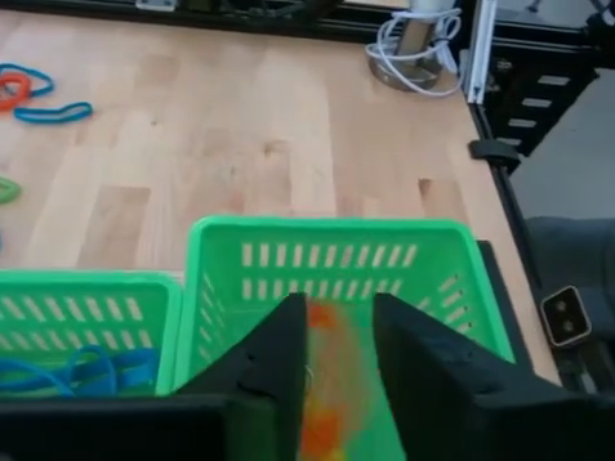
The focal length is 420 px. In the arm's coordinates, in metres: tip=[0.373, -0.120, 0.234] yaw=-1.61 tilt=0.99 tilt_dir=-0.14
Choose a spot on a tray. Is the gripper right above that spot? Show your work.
Tray: at (325, 245)
Going straight down, the gripper lands at: (269, 451)
Offset right in the picture ≈ 0.006 m
Offset up in the picture ≈ 0.049 m
Picture right, in the arm's axes = (cos(yaw), sin(yaw)) = (cos(-1.61), sin(-1.61)) = (-0.039, -0.999)
Picture up, in the arm's axes = (-sin(yaw), cos(yaw)) = (0.999, -0.039)
Move = offset right * picture right + offset up * picture up = 0.006 * (-0.039, -0.999) + 0.049 * (0.999, -0.039) = (0.049, -0.008) m
Target = tip + move = (0.373, -0.120) + (0.049, -0.008) = (0.422, -0.128) m
Distance to move = sqrt(0.049^2 + (-0.008)^2) = 0.050 m
Lined up (within 0.02 m)? 0.050 >= 0.02, so no
